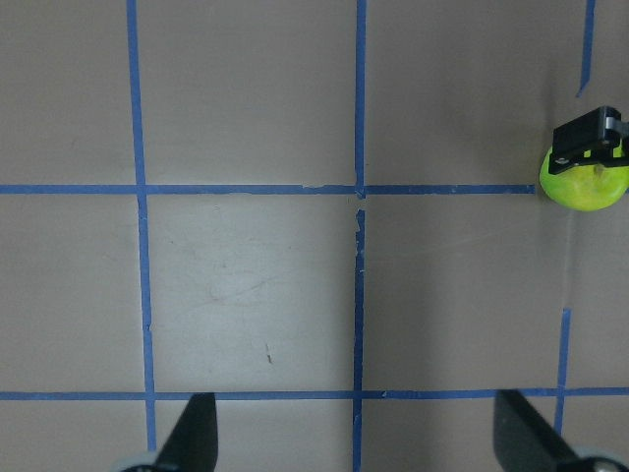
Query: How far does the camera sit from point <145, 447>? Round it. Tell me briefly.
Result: Approximately 54 cm.
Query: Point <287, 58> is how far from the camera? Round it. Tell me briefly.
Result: Approximately 48 cm.
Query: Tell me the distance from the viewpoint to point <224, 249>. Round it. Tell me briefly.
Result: 51 cm or so.
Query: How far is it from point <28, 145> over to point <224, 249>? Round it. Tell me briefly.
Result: About 24 cm, straight-line.
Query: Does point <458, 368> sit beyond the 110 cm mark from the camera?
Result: no
